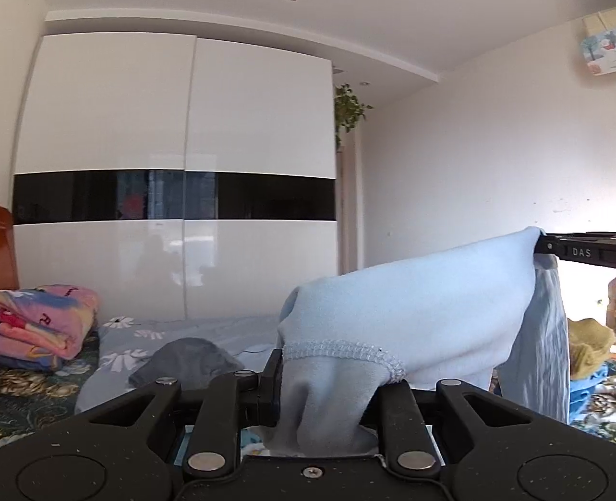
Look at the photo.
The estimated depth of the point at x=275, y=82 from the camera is 2.2 m.
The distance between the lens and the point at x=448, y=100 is 2.8 m.
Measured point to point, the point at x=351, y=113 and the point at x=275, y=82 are 0.7 m apart.
